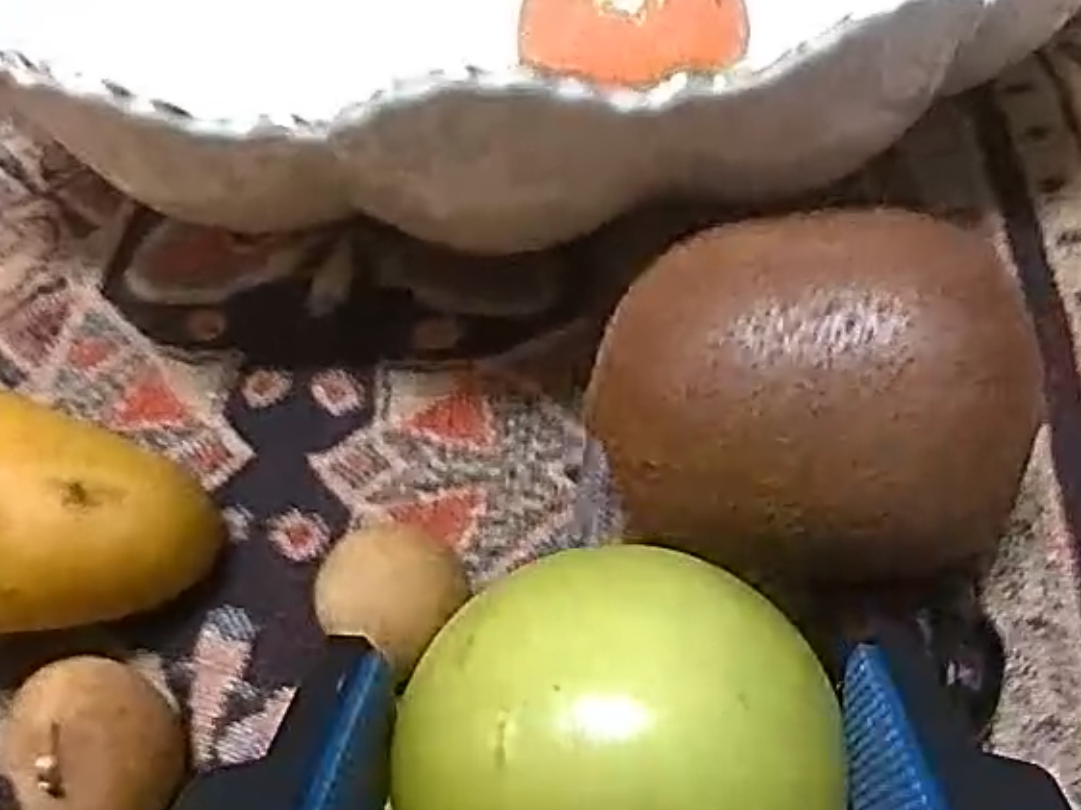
Q: If the green apple and the kiwi swapped places, which way would the kiwi have to move across the image, right or left?
A: Left.
Q: If the photo were rotated a quarter turn clockwise, would the kiwi end up nearer the bottom or top?
A: Bottom.
